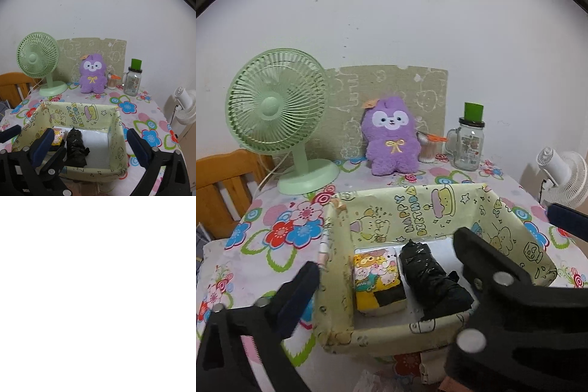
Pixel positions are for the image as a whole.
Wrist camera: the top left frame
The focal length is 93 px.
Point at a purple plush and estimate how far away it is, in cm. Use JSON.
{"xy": [92, 75], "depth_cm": 43.1}
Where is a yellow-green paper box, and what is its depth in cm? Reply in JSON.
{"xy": [76, 109], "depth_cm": 22.5}
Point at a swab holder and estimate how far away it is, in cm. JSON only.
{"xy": [112, 82], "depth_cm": 48.6}
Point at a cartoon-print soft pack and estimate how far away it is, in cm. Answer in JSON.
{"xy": [58, 135], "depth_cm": 22.0}
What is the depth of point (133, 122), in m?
0.30
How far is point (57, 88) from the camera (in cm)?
47.2
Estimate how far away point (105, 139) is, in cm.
23.9
